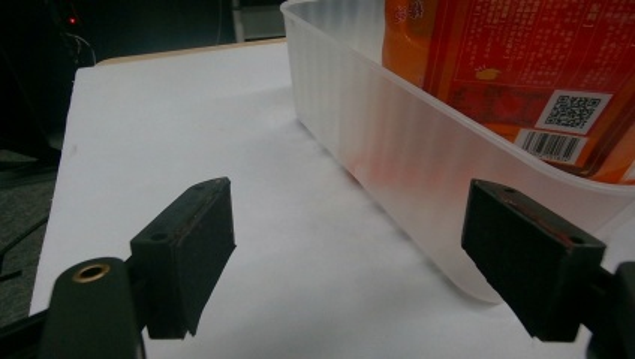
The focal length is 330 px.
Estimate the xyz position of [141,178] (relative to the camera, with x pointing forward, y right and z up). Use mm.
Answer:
(233, -127, 1)

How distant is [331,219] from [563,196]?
128 millimetres

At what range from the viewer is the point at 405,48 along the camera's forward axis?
19.7 centimetres

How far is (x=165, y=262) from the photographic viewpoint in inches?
2.50

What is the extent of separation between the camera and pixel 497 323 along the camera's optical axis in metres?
0.163

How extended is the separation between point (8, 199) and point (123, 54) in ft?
2.935

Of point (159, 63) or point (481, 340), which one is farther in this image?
point (159, 63)

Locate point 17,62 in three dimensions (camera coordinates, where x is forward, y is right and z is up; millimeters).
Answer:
(1057, -983, 386)

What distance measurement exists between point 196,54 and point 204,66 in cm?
3.9

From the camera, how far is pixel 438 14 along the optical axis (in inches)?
7.04

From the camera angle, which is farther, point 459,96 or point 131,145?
point 131,145

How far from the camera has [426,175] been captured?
0.166 meters

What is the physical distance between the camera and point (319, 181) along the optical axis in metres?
0.238

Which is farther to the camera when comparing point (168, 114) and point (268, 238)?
point (168, 114)

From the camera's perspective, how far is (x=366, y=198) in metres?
0.226

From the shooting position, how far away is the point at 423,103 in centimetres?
15.0

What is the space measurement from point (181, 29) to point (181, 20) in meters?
0.040
